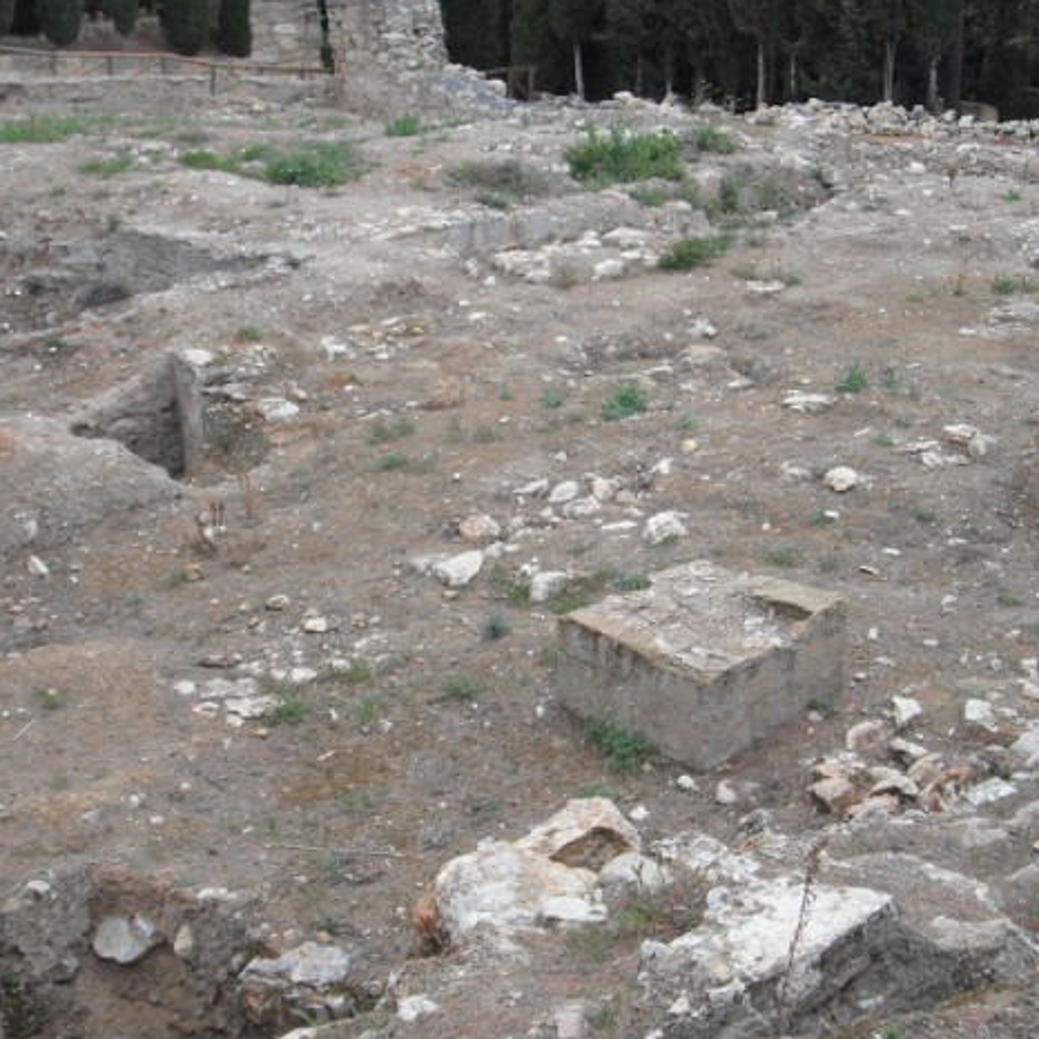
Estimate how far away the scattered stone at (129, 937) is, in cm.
561.3
